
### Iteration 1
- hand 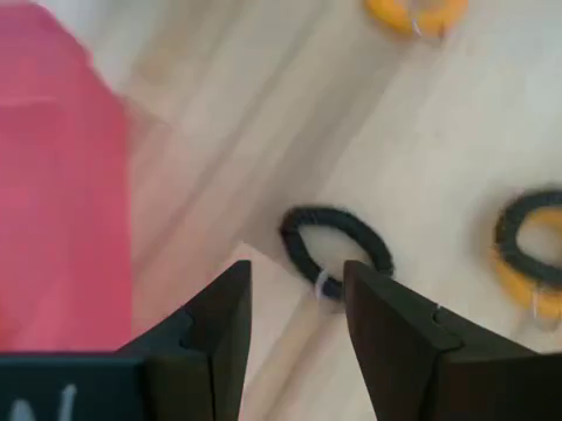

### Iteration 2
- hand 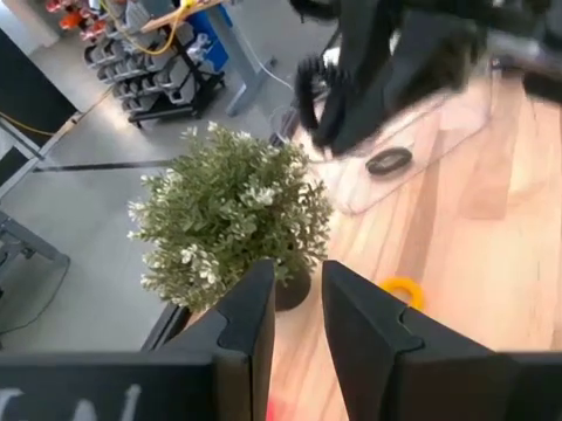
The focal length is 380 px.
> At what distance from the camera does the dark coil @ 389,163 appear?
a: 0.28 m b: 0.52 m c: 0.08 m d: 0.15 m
b
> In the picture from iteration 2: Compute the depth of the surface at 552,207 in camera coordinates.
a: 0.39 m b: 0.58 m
a
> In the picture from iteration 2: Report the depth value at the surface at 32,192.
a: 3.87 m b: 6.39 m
a
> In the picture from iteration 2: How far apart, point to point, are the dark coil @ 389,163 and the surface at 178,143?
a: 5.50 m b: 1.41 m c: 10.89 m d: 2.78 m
d
